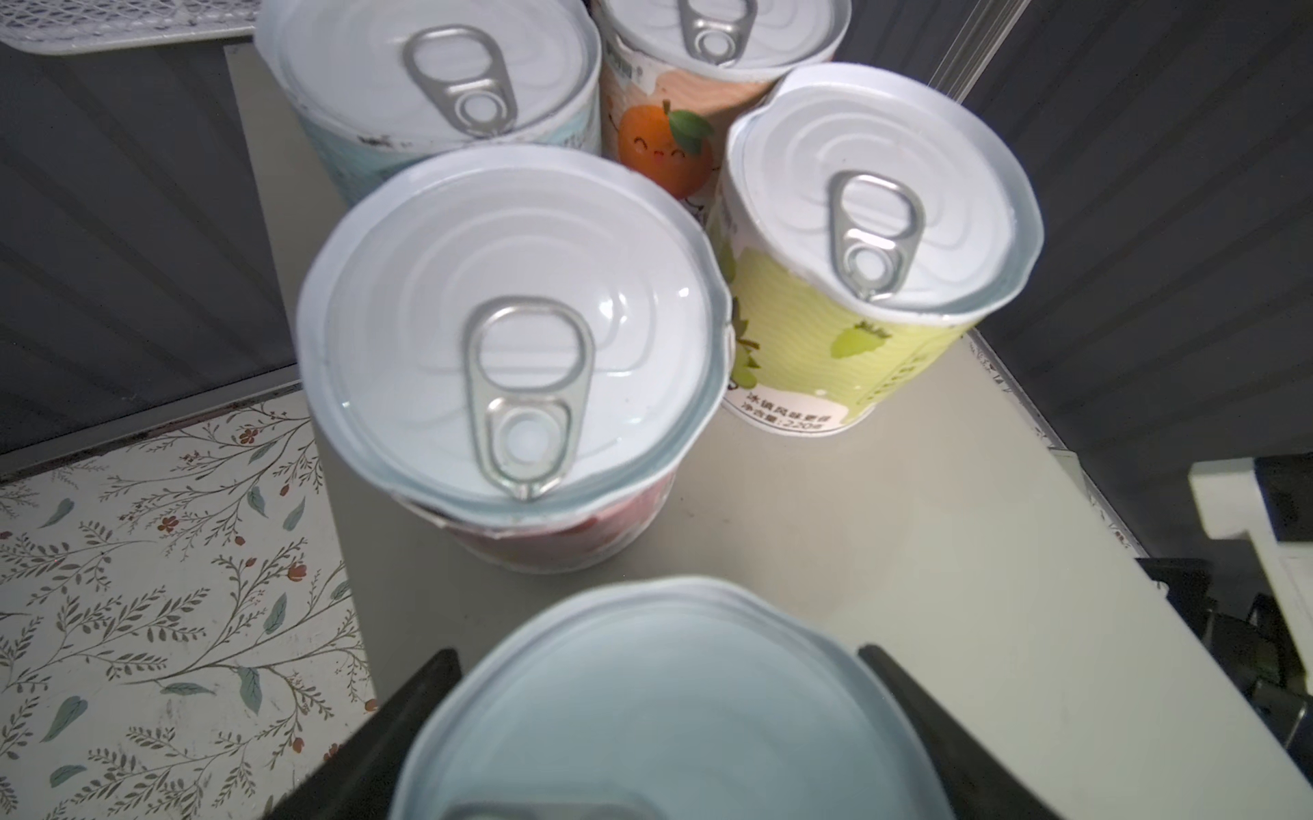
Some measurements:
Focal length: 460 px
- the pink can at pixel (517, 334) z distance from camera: 8 cm
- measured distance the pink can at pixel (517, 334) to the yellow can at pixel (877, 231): 8 cm
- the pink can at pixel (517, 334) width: 7 cm
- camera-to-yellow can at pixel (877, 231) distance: 10 cm
